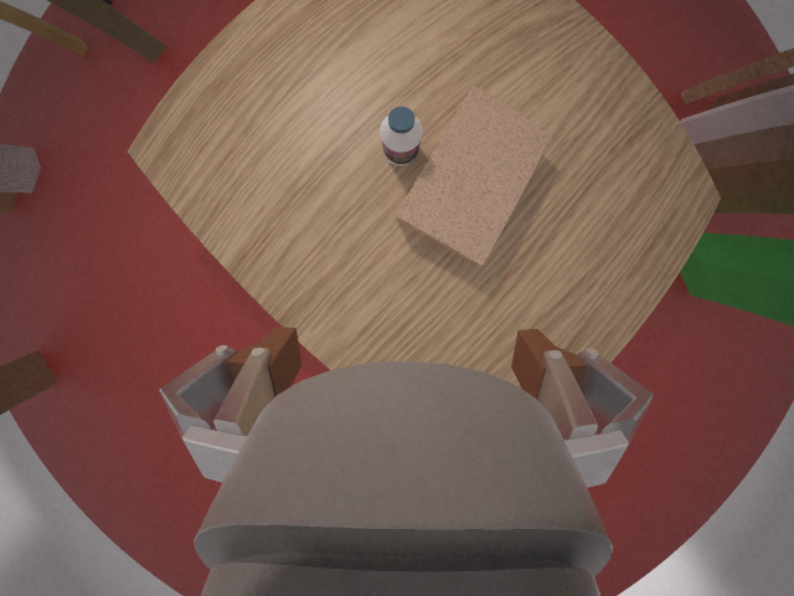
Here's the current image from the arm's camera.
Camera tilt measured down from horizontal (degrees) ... 79
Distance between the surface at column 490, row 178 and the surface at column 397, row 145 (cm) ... 13
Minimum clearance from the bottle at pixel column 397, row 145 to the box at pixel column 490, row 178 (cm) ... 2
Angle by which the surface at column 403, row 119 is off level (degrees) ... 0
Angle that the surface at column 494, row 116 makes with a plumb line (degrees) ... 90
